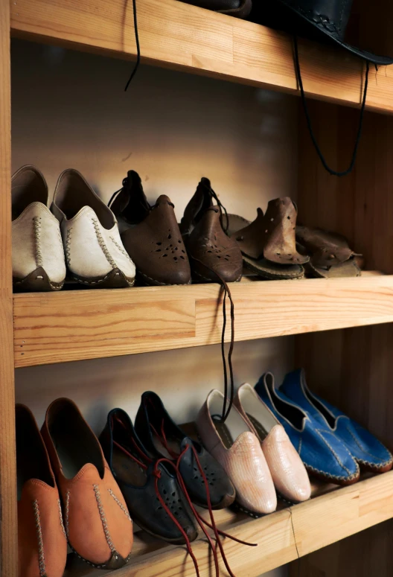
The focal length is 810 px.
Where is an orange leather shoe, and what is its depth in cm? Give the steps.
Pixel: (86, 489)
Endpoints: (56, 400), (113, 568)
Apparent span = √((113 - 56)² + (568 - 400)²) = 177 px
Actual span ≈ 24.3 cm
Depth = focal length · actual span / apparent span = 810 · 24.3 / 177 = 111.2 cm
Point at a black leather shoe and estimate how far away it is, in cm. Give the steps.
Pixel: (146, 483)
Endpoints: (107, 419), (183, 543)
Apparent span = √((183 - 107)² + (543 - 419)²) = 145 px
Actual span ≈ 21.0 cm
Depth = focal length · actual span / apparent span = 810 · 21.0 / 145 = 117.3 cm
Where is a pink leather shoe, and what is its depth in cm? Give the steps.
Pixel: (238, 454)
Endpoints: (208, 394), (269, 512)
Apparent span = √((269 - 208)² + (512 - 394)²) = 133 px
Actual span ≈ 20.6 cm
Depth = focal length · actual span / apparent span = 810 · 20.6 / 133 = 125.5 cm
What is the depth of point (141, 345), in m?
1.070
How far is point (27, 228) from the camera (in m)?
1.055
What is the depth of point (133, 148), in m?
1.388
